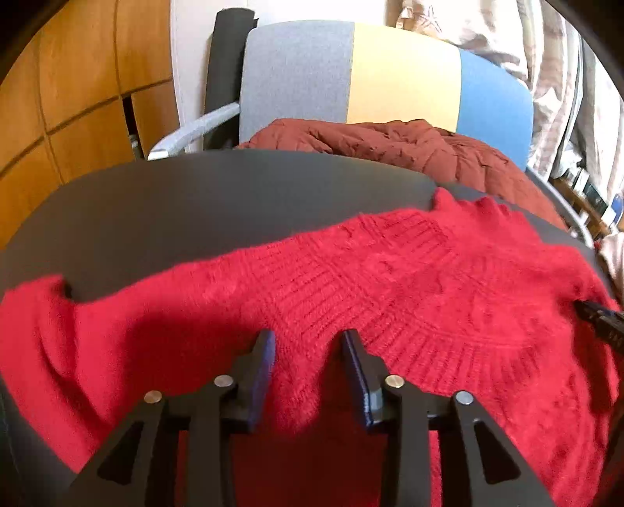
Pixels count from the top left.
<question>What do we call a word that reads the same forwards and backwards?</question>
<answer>A word that reads the same both ways is called a palindrome.</answer>
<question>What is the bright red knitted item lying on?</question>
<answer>It is lying on a dark table.</answer>
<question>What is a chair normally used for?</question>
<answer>A chair is normally used for sitting on.</answer>
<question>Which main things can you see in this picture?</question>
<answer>A red sweater, a dark table, a chair, a brown-red padded garment, curtains and black gripper jaws.</answer>
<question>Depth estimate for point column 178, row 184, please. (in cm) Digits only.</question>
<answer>25.3</answer>
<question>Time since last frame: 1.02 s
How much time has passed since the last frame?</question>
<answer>1.02 s</answer>
